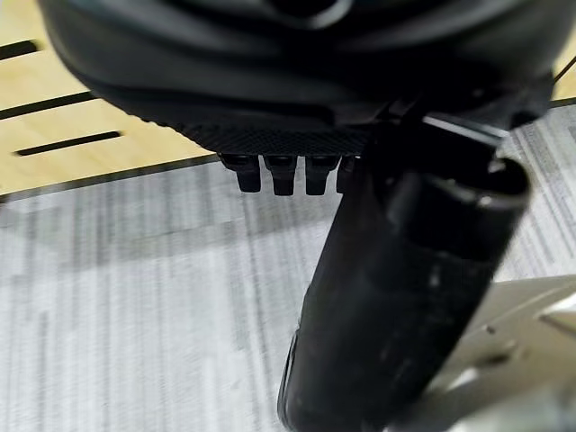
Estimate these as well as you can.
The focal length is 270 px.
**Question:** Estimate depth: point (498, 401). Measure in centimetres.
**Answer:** 8.4 cm

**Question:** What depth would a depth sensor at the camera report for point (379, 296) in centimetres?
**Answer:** 6.2 cm

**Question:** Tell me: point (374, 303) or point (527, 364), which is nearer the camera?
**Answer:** point (374, 303)

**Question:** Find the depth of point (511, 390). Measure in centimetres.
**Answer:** 8.8 cm

